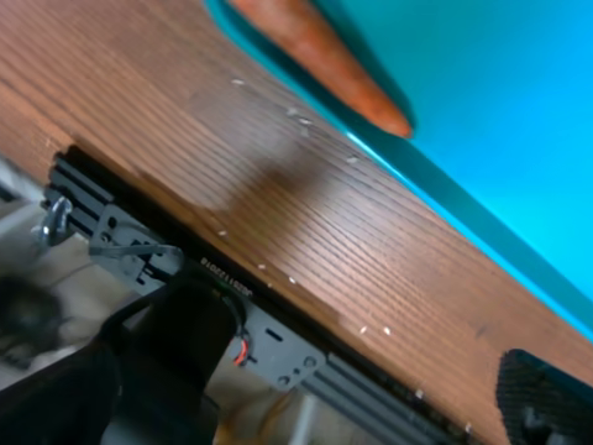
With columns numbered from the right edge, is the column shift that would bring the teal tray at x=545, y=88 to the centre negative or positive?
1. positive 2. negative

1

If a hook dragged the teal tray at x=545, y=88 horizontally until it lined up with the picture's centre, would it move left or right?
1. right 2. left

2

